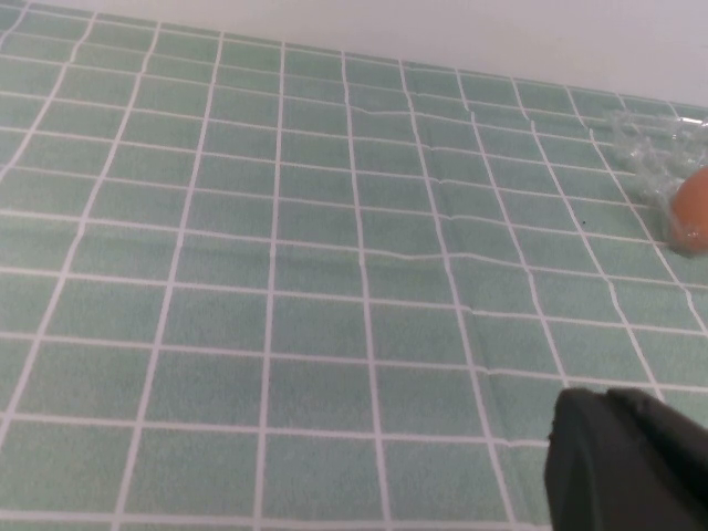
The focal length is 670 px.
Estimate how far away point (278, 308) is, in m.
0.36
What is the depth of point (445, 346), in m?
0.35
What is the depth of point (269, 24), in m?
0.57
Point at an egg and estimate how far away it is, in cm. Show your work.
Pixel: (689, 204)
Edge pixels: (689, 178), (689, 251)
Size in pixels = 251 - 178 = 73 px
Real size ≈ 5.0 cm
Depth = focal length × real size / size in pixels = 670 × 5.0 / 73 = 45.9 cm
